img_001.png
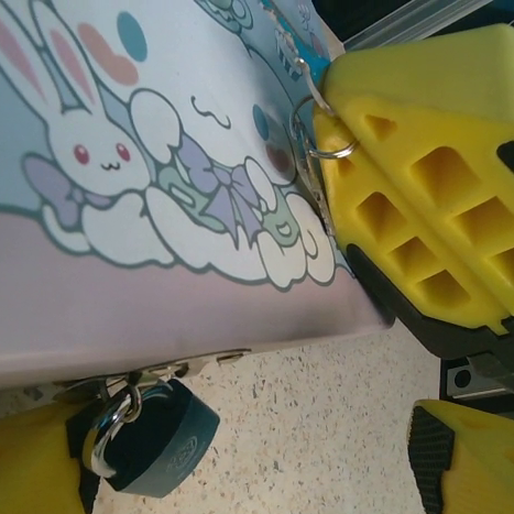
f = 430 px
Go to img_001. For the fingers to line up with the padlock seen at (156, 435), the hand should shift 0.8 in to the left.
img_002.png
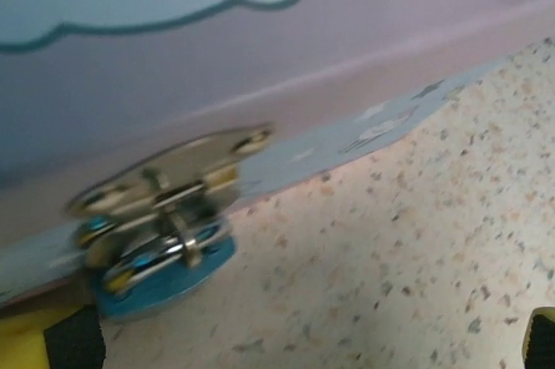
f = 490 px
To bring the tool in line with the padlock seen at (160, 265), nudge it left.
